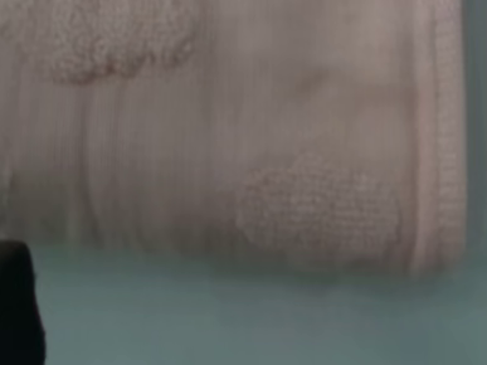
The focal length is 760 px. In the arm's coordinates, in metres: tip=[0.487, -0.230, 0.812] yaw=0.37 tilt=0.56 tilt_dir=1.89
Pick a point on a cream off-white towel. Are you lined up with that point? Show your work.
Cream off-white towel: pixel (178, 39)
Going straight down, the gripper lands at: (291, 239)
Offset right in the image ≈ -0.027 m
Offset up in the image ≈ 0.047 m
Image right, in the arm's axes = (cos(yaw), sin(yaw)) = (cos(0.37), sin(0.37)) = (0.932, 0.362)
Image up, in the arm's axes = (-sin(yaw), cos(yaw)) = (-0.362, 0.932)
Move = offset right × image right + offset up × image up = -0.027 × (0.932, 0.362) + 0.047 × (-0.362, 0.932) = (-0.042, 0.034) m
Target = tip + move = (0.487, -0.230) + (-0.042, 0.034) = (0.445, -0.196) m
Distance to move = √((-0.042)² + 0.034²) = 0.054 m
Lined up (within 0.02 m)? 0.054 ≥ 0.02, so no
